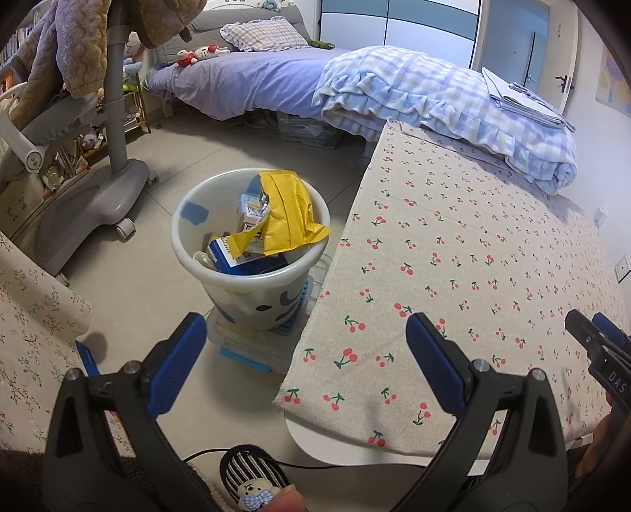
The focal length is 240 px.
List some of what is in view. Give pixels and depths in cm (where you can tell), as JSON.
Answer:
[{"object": "grey wheeled stand", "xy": [99, 189]}, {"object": "blue carton", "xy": [242, 268], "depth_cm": 27.3}, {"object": "yellow wrapper", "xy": [290, 219], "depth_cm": 25.4}, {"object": "striped slipper", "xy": [252, 479]}]

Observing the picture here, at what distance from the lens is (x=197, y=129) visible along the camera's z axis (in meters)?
1.165

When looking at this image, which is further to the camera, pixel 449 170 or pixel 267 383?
pixel 267 383

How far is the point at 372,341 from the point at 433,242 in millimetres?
143

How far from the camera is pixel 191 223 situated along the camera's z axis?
29.7 cm

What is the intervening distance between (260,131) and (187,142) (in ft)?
1.285

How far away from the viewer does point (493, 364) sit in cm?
15.4

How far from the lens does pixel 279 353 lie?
346 millimetres

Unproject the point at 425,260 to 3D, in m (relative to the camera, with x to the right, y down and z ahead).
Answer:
(0.125, 0.013, 0.232)

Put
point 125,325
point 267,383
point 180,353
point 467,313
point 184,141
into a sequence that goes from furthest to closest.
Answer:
point 184,141 → point 125,325 → point 267,383 → point 467,313 → point 180,353

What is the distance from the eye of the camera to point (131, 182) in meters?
0.671

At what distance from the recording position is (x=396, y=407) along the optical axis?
14.0 cm

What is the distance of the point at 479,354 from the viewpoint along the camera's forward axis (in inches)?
6.41

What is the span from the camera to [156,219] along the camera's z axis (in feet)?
2.285

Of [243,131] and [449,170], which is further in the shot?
[243,131]

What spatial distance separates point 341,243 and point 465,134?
0.409 m

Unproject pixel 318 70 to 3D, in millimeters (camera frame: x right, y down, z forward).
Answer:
(40, -550, 605)

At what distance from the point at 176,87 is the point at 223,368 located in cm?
133.6
